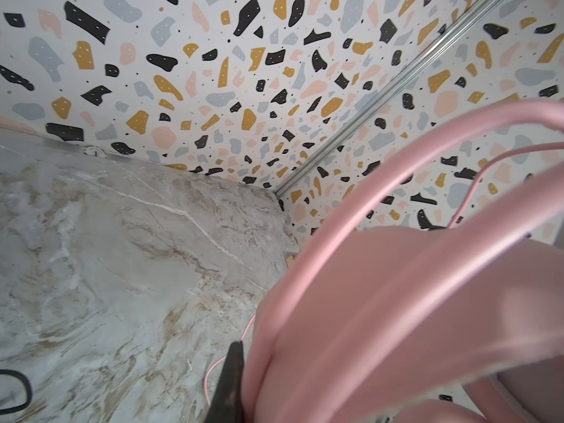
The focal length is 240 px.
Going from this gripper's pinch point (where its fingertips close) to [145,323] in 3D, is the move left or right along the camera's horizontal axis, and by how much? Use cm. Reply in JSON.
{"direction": "left", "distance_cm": 20.6}

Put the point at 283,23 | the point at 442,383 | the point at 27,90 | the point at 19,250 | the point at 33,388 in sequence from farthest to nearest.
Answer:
the point at 283,23 → the point at 27,90 → the point at 19,250 → the point at 33,388 → the point at 442,383

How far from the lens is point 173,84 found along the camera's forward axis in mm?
443

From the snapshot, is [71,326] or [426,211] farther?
[426,211]

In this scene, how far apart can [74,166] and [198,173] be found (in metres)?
0.31

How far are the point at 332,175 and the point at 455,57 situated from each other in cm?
40.8

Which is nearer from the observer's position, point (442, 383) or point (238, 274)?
point (442, 383)

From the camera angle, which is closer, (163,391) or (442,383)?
(442,383)

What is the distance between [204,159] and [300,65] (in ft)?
1.03

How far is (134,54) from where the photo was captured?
37.4 cm

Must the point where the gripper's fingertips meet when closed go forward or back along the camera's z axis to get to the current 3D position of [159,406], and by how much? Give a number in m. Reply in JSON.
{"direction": "forward", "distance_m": 0.216}

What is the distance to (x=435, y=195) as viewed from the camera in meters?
0.70

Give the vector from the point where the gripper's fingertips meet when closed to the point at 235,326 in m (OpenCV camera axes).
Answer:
(-0.085, 0.167, 0.379)

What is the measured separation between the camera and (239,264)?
1.862 ft

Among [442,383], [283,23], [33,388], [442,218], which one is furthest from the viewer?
[442,218]

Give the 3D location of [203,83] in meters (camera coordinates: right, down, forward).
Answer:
(-0.160, -0.239, 0.472)

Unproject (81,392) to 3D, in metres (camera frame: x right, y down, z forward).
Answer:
(-0.245, 0.207, 0.255)

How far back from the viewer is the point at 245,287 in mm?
546

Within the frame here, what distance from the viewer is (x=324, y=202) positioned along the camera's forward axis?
33.90 inches

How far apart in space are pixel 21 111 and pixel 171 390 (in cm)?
48.4

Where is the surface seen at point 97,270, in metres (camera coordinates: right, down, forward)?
(-0.287, 0.086, 0.334)

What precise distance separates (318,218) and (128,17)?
70.2 centimetres

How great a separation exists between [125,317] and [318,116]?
656 mm

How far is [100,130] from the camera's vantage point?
439 mm

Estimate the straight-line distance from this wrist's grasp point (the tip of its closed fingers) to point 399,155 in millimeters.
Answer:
83

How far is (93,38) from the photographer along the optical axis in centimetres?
33.2

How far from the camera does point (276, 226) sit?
2.579ft
